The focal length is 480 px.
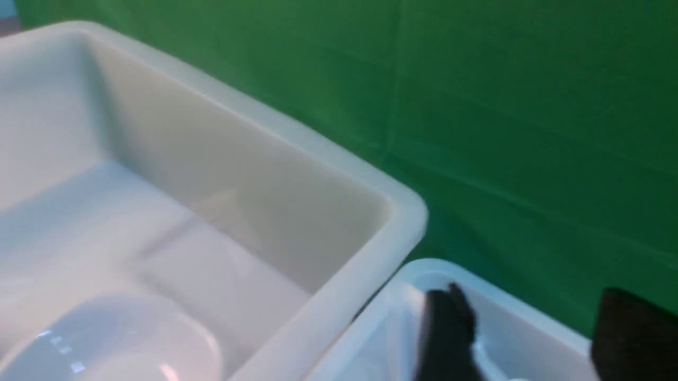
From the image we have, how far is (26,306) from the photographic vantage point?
15.90 inches

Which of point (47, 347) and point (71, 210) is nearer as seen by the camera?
point (47, 347)

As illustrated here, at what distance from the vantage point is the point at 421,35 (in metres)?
0.290

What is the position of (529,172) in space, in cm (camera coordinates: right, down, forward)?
(11.1, -1.7, 29.6)

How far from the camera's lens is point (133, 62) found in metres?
0.441

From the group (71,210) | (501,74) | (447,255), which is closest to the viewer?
(501,74)

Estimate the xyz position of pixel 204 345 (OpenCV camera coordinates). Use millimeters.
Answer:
(-92, 92, 305)

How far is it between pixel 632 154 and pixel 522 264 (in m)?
0.112

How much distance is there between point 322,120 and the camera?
1.233 ft

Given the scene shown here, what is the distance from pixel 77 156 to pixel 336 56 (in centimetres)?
33.5

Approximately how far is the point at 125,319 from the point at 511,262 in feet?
0.886

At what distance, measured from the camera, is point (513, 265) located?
1.125ft

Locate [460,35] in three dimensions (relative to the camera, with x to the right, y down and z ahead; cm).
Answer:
(6.3, -9.4, 27.6)

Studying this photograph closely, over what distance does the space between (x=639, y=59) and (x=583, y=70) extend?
0.99 inches

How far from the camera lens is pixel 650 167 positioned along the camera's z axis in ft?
0.831

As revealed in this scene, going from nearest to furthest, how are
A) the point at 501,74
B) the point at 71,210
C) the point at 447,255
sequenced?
the point at 501,74, the point at 447,255, the point at 71,210

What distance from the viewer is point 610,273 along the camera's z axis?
300mm

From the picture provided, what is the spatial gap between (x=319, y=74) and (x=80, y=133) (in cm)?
30.0

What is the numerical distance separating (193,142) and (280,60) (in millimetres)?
126

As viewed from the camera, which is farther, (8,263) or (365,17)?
(8,263)

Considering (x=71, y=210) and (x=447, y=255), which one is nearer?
(x=447, y=255)

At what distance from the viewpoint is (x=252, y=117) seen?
38.5 centimetres

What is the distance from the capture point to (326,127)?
1.236 feet
